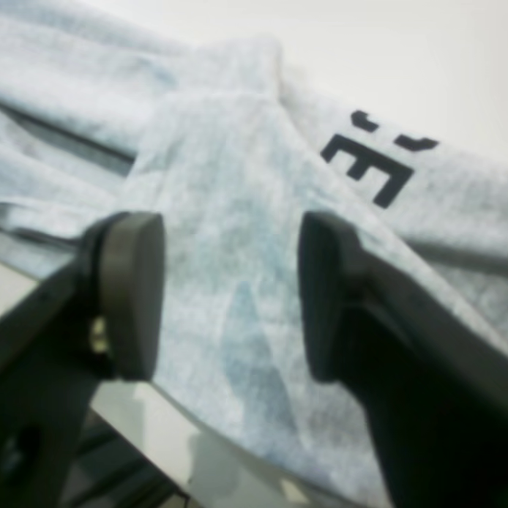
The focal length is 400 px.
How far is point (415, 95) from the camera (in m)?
0.174
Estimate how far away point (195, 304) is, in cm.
16.8
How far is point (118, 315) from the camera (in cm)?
8.3
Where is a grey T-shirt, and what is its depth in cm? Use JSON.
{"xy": [25, 119], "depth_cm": 25.4}
